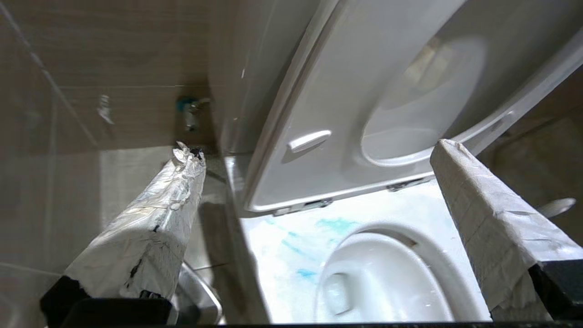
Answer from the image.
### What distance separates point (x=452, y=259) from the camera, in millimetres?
512 millimetres

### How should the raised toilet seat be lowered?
slowly and gently, without letting it slam

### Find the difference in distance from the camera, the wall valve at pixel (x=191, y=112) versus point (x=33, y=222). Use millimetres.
273 millimetres

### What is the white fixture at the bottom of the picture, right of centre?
a toilet

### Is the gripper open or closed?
The gripper is open, with its two fingers spread wide apart.

